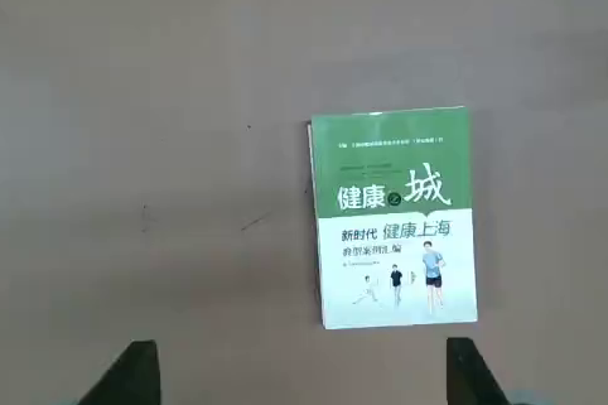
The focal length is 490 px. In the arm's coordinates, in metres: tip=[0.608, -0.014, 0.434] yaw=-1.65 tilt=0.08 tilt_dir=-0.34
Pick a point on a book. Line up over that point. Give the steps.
Book: at (391, 179)
Spot straight below the gripper: (320, 206)
Error right in the image: about 0.080 m
Error up in the image: about 0.028 m
Image right, in the arm's axes = (cos(yaw), sin(yaw)) = (cos(-1.65), sin(-1.65)) = (-0.079, -0.997)
Image up, in the arm's axes = (-sin(yaw), cos(yaw)) = (0.997, -0.079)
Move = error right * image right + error up * image up = 0.080 * (-0.079, -0.997) + 0.028 * (0.997, -0.079) = (0.022, -0.082) m
Goal = tip + move = (0.608, -0.014) + (0.022, -0.082) = (0.630, -0.096) m
Distance to move = sqrt(0.022^2 + (-0.082)^2) = 0.085 m
Lined up before the move (within 0.02 m)? 0.085 >= 0.02, so no
